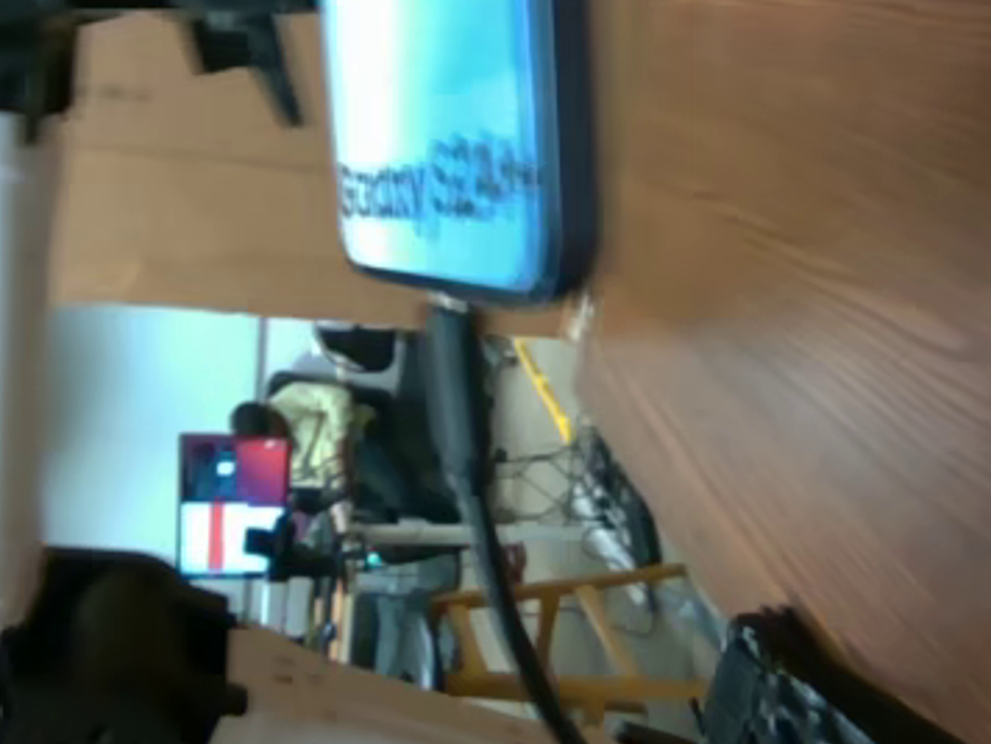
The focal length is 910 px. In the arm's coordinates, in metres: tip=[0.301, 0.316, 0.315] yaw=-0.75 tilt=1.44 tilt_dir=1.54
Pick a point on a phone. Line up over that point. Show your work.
Phone: at (449, 54)
Spot straight below the gripper: right of the image
Gap right in the image ≈ 0.021 m (measured in the arm's xy plane; from this camera angle, the point appears left of the landing spot)
Gap up in the image ≈ 0.063 m
Image right, in the arm's axes = (cos(yaw), sin(yaw)) = (cos(-0.75), sin(-0.75)) = (0.732, -0.682)
Image up, in the arm's axes = (-sin(yaw), cos(yaw)) = (0.682, 0.732)
Move = gap right · image right + gap up · image up = 0.021 · (0.732, -0.682) + 0.063 · (0.682, 0.732) = (0.058, 0.032) m
Target = tip + move = (0.301, 0.316) + (0.058, 0.032) = (0.359, 0.348) m
Length of the move = √(0.058² + 0.032²) = 0.066 m
Lined up to begin with (within 0.02 m)? 0.066 ≥ 0.02, so no
